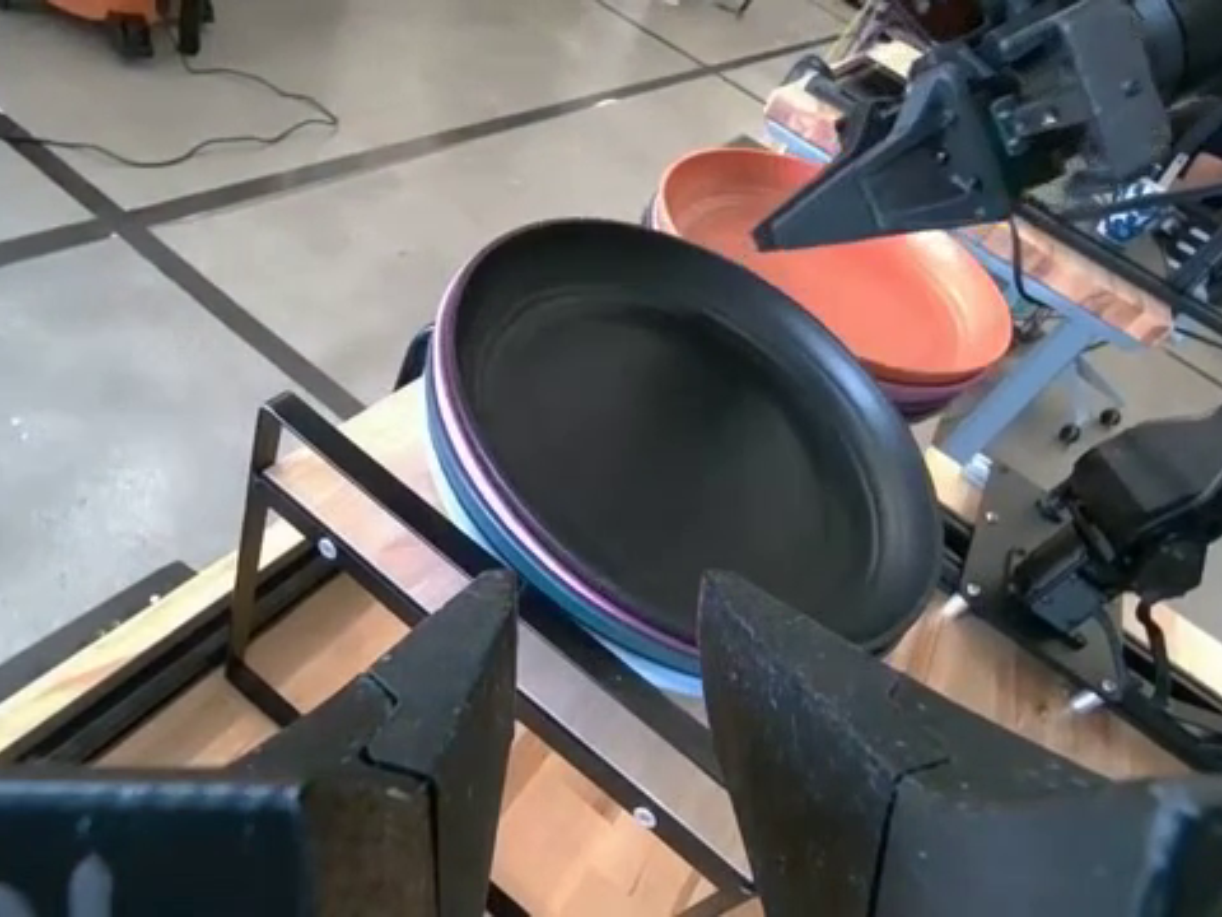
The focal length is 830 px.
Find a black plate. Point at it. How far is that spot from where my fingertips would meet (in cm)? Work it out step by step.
Where the fingertips would meet: at (621, 610), depth ≈ 11.0 cm
Black plate: at (688, 434), depth ≈ 31.1 cm
Forward = object depth - fingertip depth = 31.1 - 11.0 = 20.1 cm
Right of the fingertips ≈ 4.4 cm
Down from the fingertips ≈ -3.1 cm
Distance = √(forward² + right² + down²) = √(20.1² + 4.4² + (-3.1)²) = 20.8 cm
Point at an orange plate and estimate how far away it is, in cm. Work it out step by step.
Location: (899, 291)
Edges: (691, 153), (993, 361)
Span in the image = √((993 - 691)² + (361 - 153)²) = 367 px
Actual span ≈ 20.0 cm
Depth = focal length · actual span / span in the image = 830 · 20.0 / 367 = 45.2 cm
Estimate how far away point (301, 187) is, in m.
2.365
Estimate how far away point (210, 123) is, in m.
2.433
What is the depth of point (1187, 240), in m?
1.477
